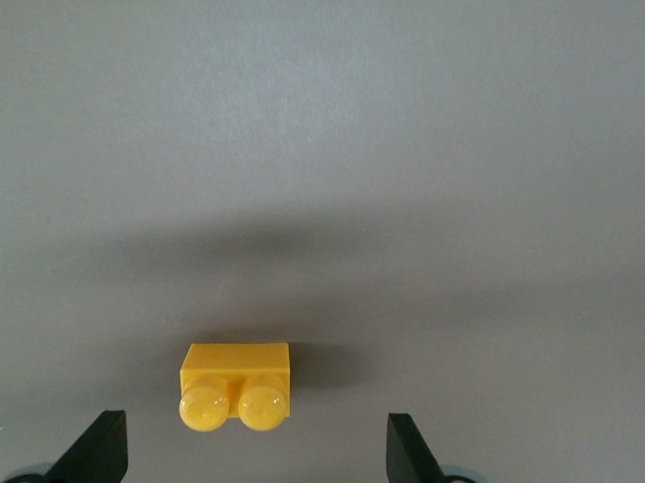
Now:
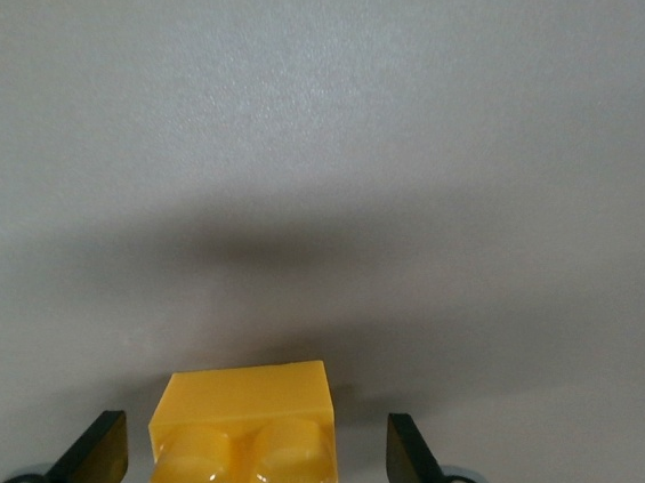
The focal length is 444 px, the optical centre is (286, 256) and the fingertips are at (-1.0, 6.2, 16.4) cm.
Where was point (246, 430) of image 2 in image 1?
[238, 378]
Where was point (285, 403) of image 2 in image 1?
[262, 365]
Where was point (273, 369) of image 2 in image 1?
[256, 345]
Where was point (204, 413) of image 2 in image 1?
[213, 367]
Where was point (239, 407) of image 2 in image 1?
[234, 364]
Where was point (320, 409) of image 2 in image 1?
[282, 369]
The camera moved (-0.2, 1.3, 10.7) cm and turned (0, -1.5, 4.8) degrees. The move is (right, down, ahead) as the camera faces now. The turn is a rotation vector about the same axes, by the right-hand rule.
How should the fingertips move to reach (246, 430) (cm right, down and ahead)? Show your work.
In image 1: (238, 378)
Lens distortion: small
Without the rotation = (238, 378) rotated by (0, 1.5, -4.8) degrees = (260, 381)
Shift in y = 381 − 430 = -49 px
Pixels from centre = 381 − 256 = 125 px
Depth = (focal length × move down − pixels from centre × move ahead) ÷ shift = (444 × 1.3 − 125 × 10.7) ÷ (-49) = (577.2 − 1337.5) ÷ (-49) = -760.3 ÷ (-49) = 15.5 cm
Right of the camera = (x − centre x) × depth ÷ focal length = (246 − 286) × 15.5 ÷ 444 = -1.4 cm
Down from the camera = (y − centre y) × depth ÷ focal length = (430 − 256) × 15.5 ÷ 444 = 6.1 cm
Offset = (right, down, depth) − fingertips = (-1.4, 6.1, 15.5) − (-1.0, 6.2, 16.4) = (-0.4, -0.1, -0.9) cm
Between the fingers? yes
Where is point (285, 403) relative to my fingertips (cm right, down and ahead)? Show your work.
In image 1: (262, 365)
Lens distortion: small
Without the rotation = (262, 365) rotated by (0, 1.5, -4.8) degrees = (283, 366)
Shift in y = 366 − 403 = -37 px
Pixels from centre = 366 − 256 = 110 px
Depth = (focal length × move down − pixels from centre × move ahead) ÷ shift = (444 × 1.3 − 110 × 10.7) ÷ (-37) = (577.2 − 1177) ÷ (-37) = -599.8 ÷ (-37) = 16.2 cm
Right of the camera = (x − centre x) × depth ÷ focal length = (285 − 286) × 16.2 ÷ 444 = 0.0 cm
Down from the camera = (y − centre y) × depth ÷ focal length = (403 − 256) × 16.2 ÷ 444 = 5.4 cm
Offset = (right, down, depth) − fingertips = (0.0, 5.4, 16.2) − (-1.0, 6.2, 16.4) = (1.0, -0.8, -0.2) cm
Between the fingers? yes
